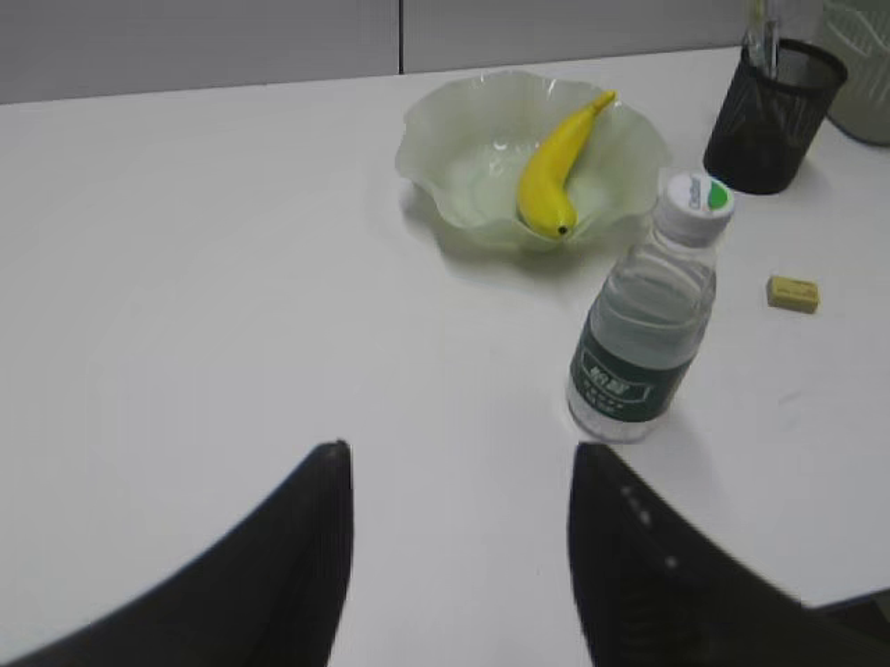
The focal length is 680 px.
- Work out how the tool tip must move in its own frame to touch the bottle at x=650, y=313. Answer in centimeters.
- Using the gripper's own axes, the move from the fingertips to the bottle at x=650, y=313 is 9.6 centimeters to the right, 4.7 centimeters down and 21.5 centimeters forward.
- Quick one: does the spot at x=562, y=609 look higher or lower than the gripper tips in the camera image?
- The spot at x=562, y=609 is lower in the camera image.
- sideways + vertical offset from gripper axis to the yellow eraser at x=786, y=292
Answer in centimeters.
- Go 23.9 centimeters to the right and 9.1 centimeters down.
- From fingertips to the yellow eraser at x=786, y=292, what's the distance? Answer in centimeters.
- It measures 44.8 centimeters.
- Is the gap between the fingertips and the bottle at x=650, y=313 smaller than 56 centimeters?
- yes
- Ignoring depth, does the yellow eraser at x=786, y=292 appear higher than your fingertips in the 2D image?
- Yes.
